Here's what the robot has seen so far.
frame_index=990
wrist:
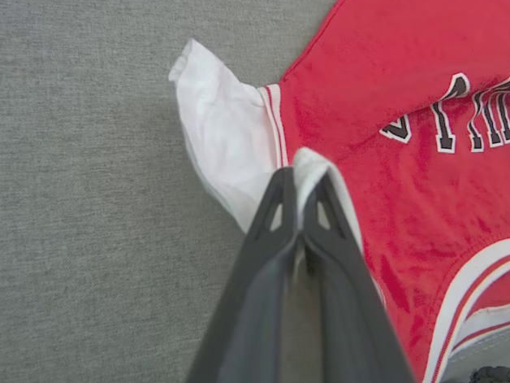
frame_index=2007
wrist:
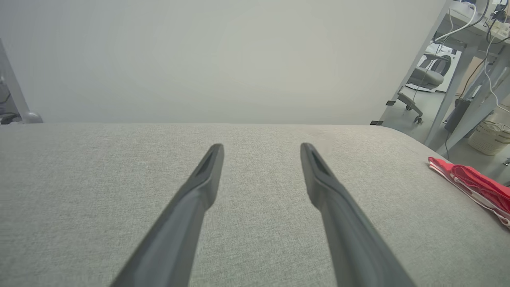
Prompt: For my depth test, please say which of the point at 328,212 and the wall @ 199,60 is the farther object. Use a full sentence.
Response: When the point at 328,212 and the wall @ 199,60 are compared by camera distance, the farther is the wall @ 199,60.

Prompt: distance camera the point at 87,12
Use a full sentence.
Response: The depth of the point at 87,12 is 41.5 centimeters.

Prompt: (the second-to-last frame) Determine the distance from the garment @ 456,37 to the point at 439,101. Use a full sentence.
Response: The distance of the garment @ 456,37 from the point at 439,101 is about 7.0 centimeters.

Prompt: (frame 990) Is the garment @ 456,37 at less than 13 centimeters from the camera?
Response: no

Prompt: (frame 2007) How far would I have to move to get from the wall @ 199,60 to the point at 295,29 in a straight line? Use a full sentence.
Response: The distance separating the wall @ 199,60 and the point at 295,29 is roughly 27.5 centimeters.

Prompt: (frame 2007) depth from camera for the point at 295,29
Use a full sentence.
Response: The point at 295,29 is at a depth of 53.2 centimeters.

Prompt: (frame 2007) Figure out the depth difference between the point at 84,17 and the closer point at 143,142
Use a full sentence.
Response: The point at 84,17 is farther from the camera than the point at 143,142 by 11.6 centimeters.

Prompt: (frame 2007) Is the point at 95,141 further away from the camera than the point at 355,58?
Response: no

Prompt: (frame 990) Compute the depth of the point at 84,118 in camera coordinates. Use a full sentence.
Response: The scene depth at the point at 84,118 is 18.8 centimeters.

